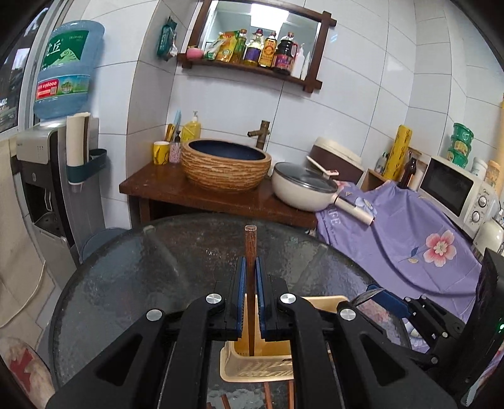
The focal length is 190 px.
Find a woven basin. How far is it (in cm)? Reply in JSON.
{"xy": [217, 165], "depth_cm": 63.6}
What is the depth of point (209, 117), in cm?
93.7
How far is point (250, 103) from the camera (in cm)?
90.9
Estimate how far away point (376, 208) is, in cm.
76.9
